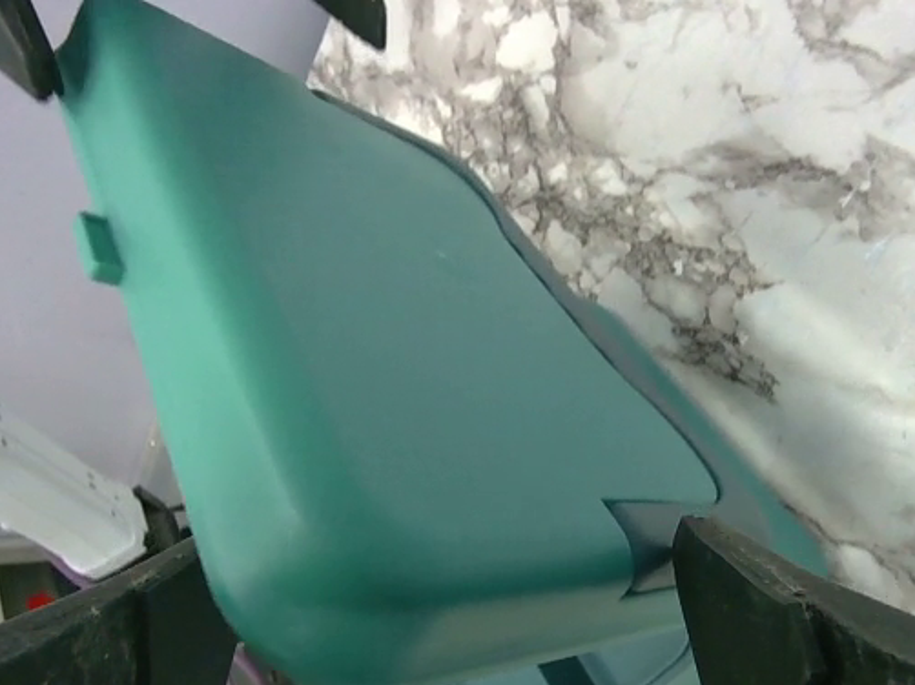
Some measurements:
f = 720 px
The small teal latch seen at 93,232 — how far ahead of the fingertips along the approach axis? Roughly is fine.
The fingertips would draw even with the small teal latch seen at 93,232 after a forward move of 4 cm.
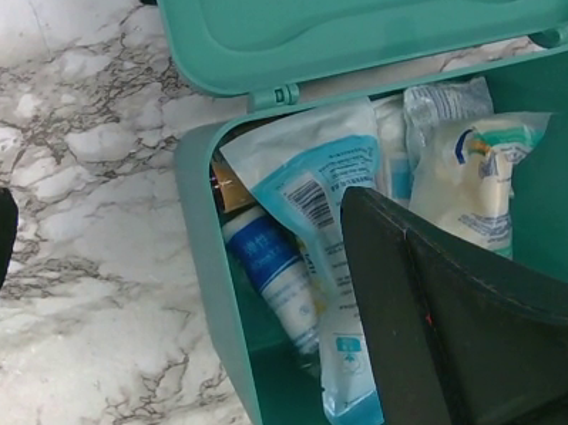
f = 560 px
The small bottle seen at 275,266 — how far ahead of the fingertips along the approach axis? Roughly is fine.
The fingertips would draw even with the small bottle seen at 275,266 after a forward move of 6 cm.
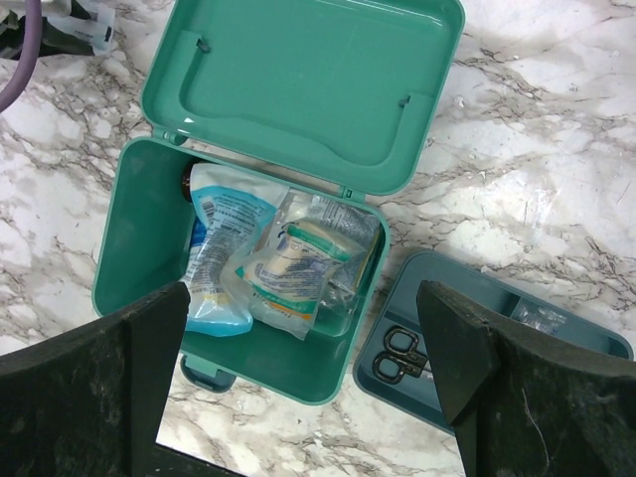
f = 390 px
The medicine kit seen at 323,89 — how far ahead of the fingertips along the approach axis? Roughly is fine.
The fingertips would draw even with the medicine kit seen at 323,89 after a forward move of 20 cm.
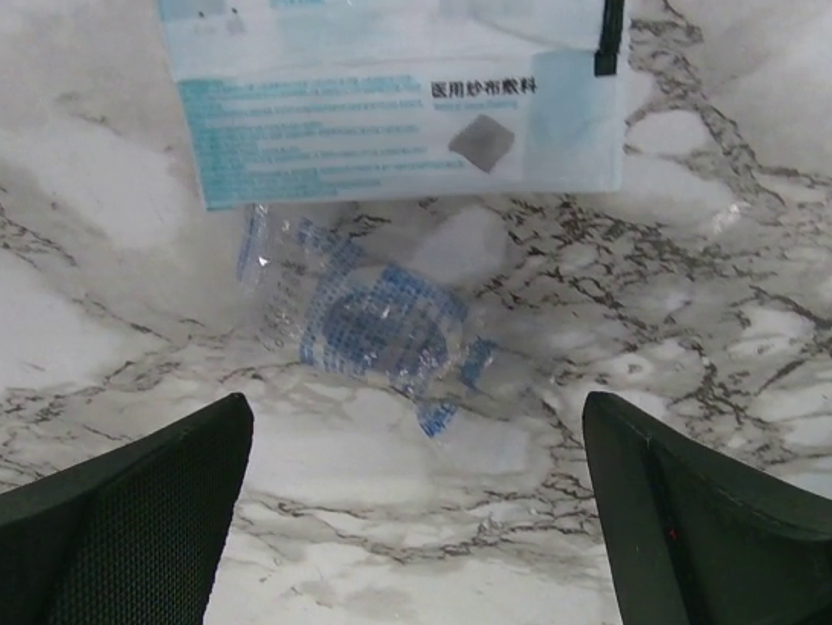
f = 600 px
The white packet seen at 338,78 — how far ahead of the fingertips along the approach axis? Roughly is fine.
The fingertips would draw even with the white packet seen at 338,78 after a forward move of 5 cm.
